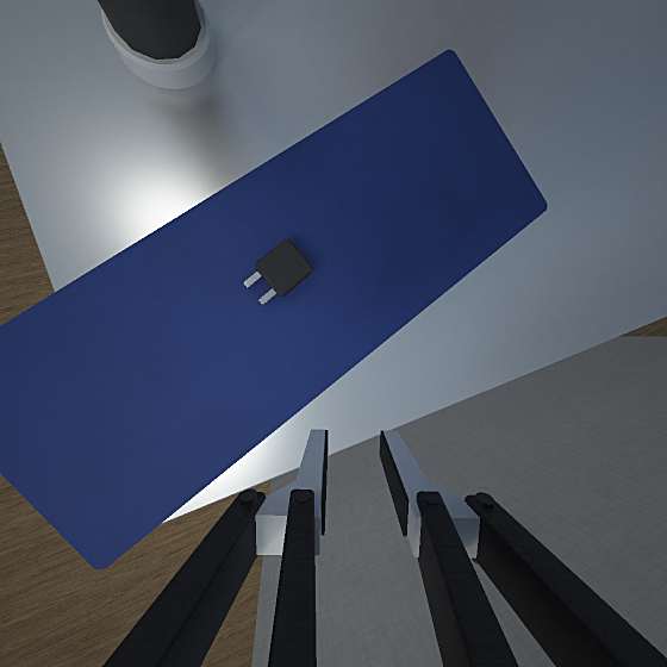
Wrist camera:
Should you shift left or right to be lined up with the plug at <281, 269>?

The answer is left.

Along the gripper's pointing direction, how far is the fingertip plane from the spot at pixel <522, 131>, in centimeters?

24.9 cm in the pointing direction.

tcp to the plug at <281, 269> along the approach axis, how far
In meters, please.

About 0.150 m along the axis.

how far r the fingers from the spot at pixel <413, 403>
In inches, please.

7.9 in from the fingertips.

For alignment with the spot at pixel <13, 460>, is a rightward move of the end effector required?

No.

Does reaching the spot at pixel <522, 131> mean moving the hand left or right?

Confirmed: right.

